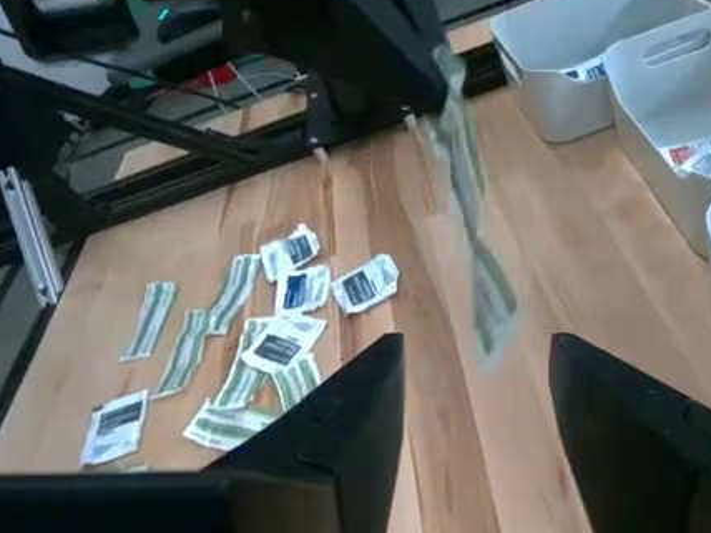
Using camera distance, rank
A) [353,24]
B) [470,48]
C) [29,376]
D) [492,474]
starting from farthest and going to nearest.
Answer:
1. [470,48]
2. [29,376]
3. [492,474]
4. [353,24]

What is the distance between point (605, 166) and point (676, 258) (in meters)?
0.118

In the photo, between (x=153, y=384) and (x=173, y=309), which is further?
(x=173, y=309)

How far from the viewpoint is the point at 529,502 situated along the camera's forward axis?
286 mm

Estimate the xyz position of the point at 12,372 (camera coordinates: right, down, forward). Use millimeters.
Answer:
(-321, 100, 562)

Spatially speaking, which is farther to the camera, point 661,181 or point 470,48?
point 470,48

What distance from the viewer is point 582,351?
9.0 centimetres

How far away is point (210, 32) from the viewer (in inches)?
34.04

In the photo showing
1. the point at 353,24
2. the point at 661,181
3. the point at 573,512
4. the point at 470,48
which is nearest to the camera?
the point at 353,24

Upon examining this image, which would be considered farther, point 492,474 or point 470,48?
point 470,48

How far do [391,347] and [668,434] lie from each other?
0.159 feet

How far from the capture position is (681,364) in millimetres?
298

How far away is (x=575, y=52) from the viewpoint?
538mm

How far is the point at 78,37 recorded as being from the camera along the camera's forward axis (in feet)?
0.592

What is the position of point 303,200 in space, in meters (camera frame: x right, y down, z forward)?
(-0.052, -0.069, 0.573)

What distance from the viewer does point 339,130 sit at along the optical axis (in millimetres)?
605

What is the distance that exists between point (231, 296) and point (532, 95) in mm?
325

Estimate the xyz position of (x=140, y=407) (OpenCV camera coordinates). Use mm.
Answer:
(-168, 112, 458)

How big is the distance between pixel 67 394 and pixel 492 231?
0.392 m

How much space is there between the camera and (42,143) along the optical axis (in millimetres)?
620

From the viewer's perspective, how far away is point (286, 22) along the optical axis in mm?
180

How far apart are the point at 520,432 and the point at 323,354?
0.165 metres

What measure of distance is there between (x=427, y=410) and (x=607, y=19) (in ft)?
1.456
